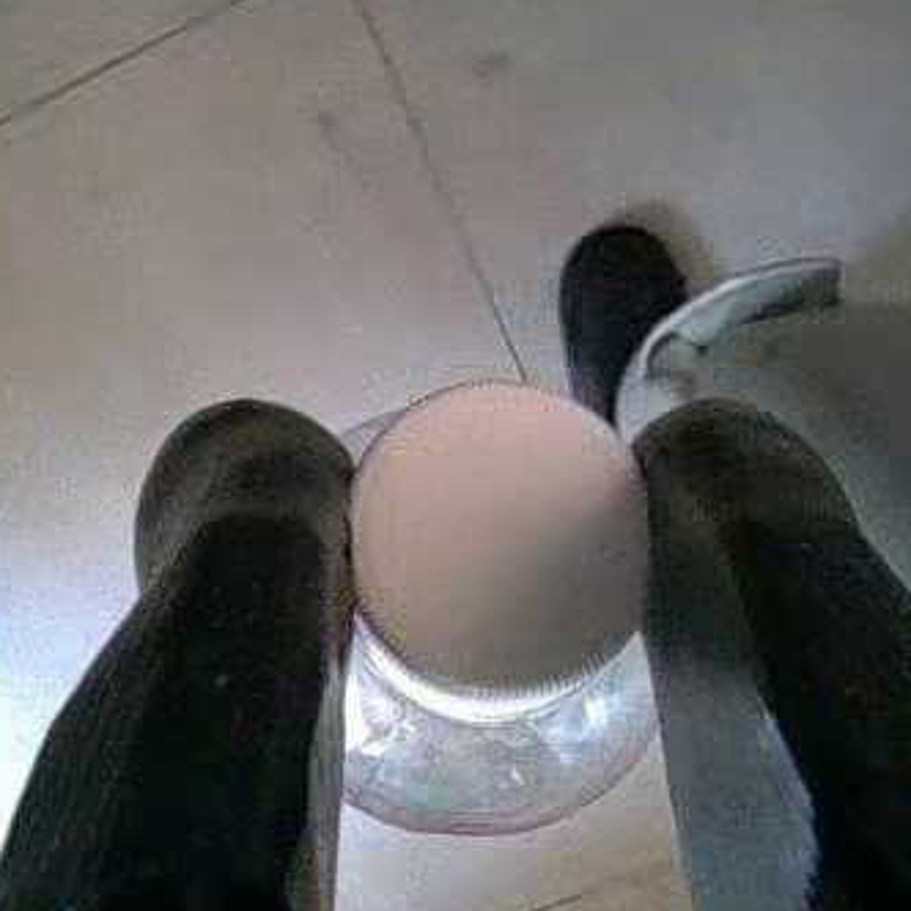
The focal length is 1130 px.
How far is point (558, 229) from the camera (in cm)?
62.7
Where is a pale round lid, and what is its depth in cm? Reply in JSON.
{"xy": [500, 533], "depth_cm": 9.3}
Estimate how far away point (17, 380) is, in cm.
65.8
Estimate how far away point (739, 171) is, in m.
0.61
